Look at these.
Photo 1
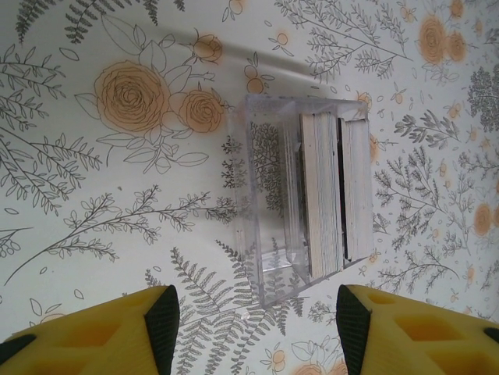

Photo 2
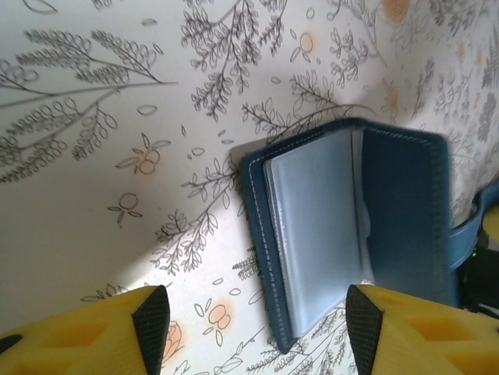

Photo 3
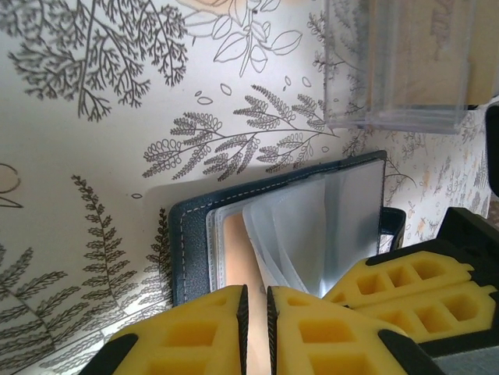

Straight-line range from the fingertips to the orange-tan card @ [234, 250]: 1.3 inches.
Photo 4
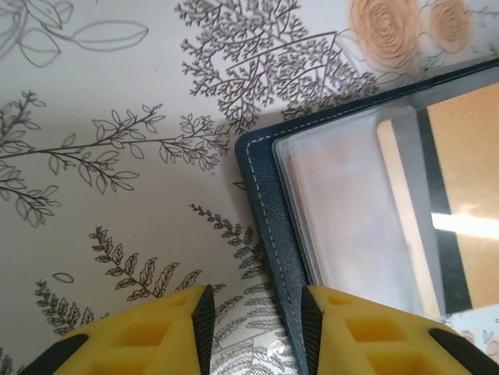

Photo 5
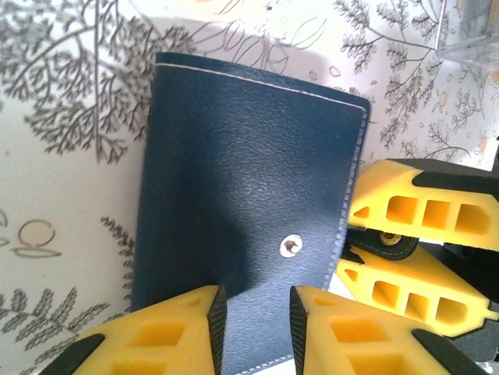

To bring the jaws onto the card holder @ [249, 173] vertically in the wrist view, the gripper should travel 1.5 inches up.
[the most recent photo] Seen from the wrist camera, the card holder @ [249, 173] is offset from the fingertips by 0.1 inches left.
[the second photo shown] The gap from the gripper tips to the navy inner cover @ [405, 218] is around 4.0 inches.
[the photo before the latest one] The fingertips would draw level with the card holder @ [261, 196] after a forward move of 0.8 inches.
